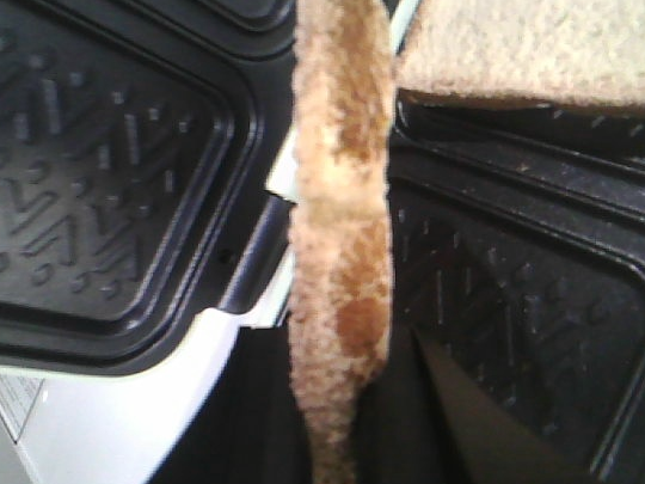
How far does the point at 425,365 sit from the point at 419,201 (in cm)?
10.1

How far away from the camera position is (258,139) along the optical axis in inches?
8.93

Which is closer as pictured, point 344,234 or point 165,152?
point 344,234

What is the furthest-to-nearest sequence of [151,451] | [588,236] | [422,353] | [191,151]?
1. [151,451]
2. [191,151]
3. [588,236]
4. [422,353]

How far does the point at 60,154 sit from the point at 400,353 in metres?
0.130

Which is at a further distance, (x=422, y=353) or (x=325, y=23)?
(x=422, y=353)

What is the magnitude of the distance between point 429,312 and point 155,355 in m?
0.107

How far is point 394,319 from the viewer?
207mm

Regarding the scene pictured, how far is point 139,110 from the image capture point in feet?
0.651

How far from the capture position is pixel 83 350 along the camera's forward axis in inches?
8.45

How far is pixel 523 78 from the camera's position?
17.8 cm

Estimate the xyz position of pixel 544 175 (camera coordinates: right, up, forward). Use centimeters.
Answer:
(6.8, 2.1, 18.1)

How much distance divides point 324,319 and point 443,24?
5.31 inches

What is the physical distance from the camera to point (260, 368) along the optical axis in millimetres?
119

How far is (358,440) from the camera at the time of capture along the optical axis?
10.9 cm

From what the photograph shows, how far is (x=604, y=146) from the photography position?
0.562ft

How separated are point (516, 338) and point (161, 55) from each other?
14.6 cm

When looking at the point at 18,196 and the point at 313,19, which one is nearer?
the point at 313,19

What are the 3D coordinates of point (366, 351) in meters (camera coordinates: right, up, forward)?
(0.008, -0.020, 0.108)

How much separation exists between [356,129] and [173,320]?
15.5cm

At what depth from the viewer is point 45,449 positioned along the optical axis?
17.07 inches

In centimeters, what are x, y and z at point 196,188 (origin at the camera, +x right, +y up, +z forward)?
(-4.7, 2.0, 22.0)

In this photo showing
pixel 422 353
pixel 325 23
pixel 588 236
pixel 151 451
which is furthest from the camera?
pixel 151 451
